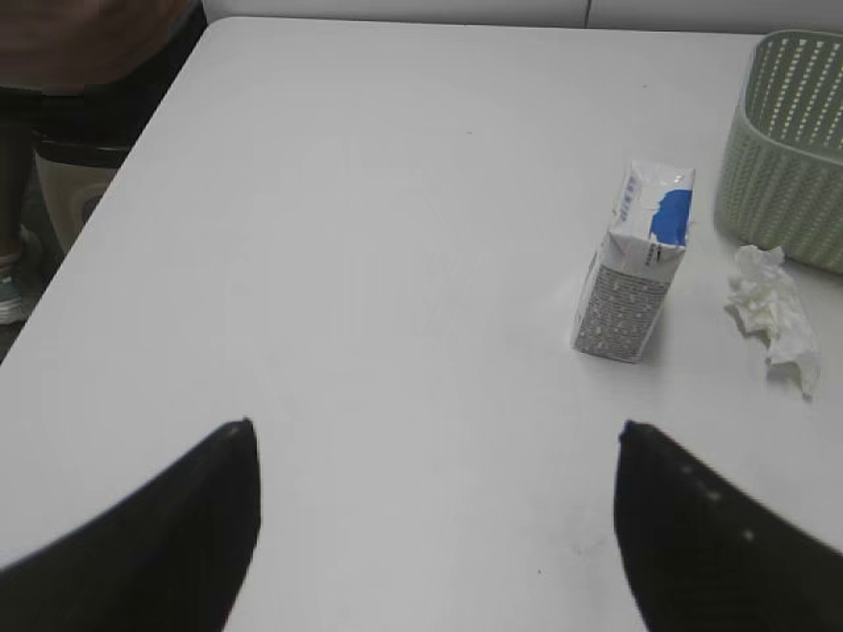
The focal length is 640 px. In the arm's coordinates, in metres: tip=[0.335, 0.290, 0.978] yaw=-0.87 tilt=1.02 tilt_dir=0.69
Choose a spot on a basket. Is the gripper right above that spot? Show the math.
Basket: pixel (789, 148)
Where the gripper would land: below the image
Offset right in the image ≈ 0.213 m
Offset up in the image ≈ 0.261 m
Image right, in the arm's axes = (cos(yaw), sin(yaw)) = (cos(-0.87), sin(-0.87)) = (0.645, -0.764)
Image up, in the arm's axes = (-sin(yaw), cos(yaw)) = (0.764, 0.645)
Move = offset right · image right + offset up · image up = 0.213 · (0.645, -0.764) + 0.261 · (0.764, 0.645) = (0.337, 0.006) m
Target = tip + move = (0.335, 0.290) + (0.337, 0.006) = (0.672, 0.296) m
Length of the move = √(0.337² + 0.006²) = 0.337 m
Lined up (within 0.02 m)? 0.337 ≥ 0.02, so no
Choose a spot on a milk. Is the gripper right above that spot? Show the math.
Milk: pixel (632, 261)
Where the gripper would land: below the image
Offset right in the image ≈ 0.108 m
Offset up in the image ≈ 0.175 m
Image right, in the arm's axes = (cos(yaw), sin(yaw)) = (cos(-0.87), sin(-0.87)) = (0.645, -0.764)
Image up, in the arm's axes = (-sin(yaw), cos(yaw)) = (0.764, 0.645)
Move = offset right · image right + offset up · image up = 0.108 · (0.645, -0.764) + 0.175 · (0.764, 0.645) = (0.203, 0.030) m
Target = tip + move = (0.335, 0.290) + (0.203, 0.030) = (0.538, 0.320) m
Length of the move = √(0.203² + 0.030²) = 0.205 m
Lined up (within 0.02 m)? 0.205 ≥ 0.02, so no
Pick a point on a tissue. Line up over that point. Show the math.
Tissue: pixel (773, 312)
Where the gripper would land: below the image
Offset right in the image ≈ 0.216 m
Offset up in the image ≈ 0.193 m
Image right, in the arm's axes = (cos(yaw), sin(yaw)) = (cos(-0.87), sin(-0.87)) = (0.645, -0.764)
Image up, in the arm's axes = (-sin(yaw), cos(yaw)) = (0.764, 0.645)
Move = offset right · image right + offset up · image up = 0.216 · (0.645, -0.764) + 0.193 · (0.764, 0.645) = (0.287, -0.041) m
Target = tip + move = (0.335, 0.290) + (0.287, -0.041) = (0.622, 0.249) m
Length of the move = √(0.287² + (-0.041)²) = 0.290 m
Lined up before moving (within 0.02 m)? 0.290 ≥ 0.02, so no
